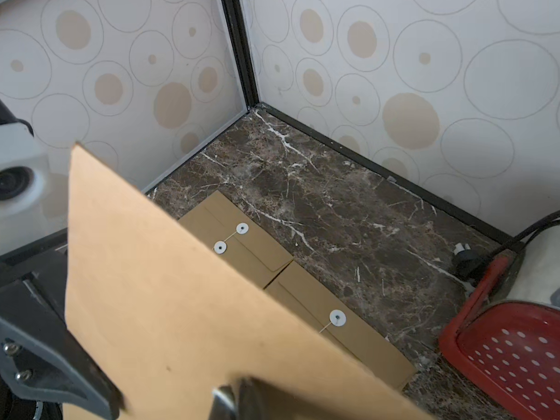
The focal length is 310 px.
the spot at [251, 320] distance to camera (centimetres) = 7.5
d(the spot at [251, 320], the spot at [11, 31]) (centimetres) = 64.9
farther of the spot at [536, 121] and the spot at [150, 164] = spot at [150, 164]
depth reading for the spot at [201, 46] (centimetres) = 72.1
